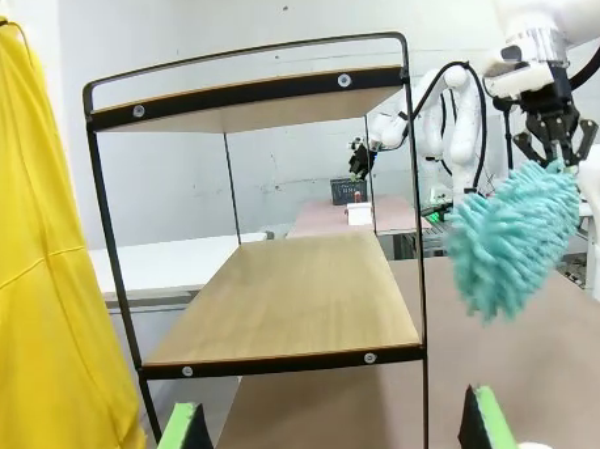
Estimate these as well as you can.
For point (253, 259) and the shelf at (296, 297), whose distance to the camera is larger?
Point (253, 259) is the more distant one.
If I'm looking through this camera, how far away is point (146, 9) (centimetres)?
The depth is 276.7 centimeters.
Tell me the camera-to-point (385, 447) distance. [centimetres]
I'd estimate 43.3 centimeters.
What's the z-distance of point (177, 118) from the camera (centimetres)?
Estimated at 29.7 centimeters.
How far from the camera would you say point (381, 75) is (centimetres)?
27.0 centimeters.
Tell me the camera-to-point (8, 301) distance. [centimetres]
The depth is 42.1 centimeters.
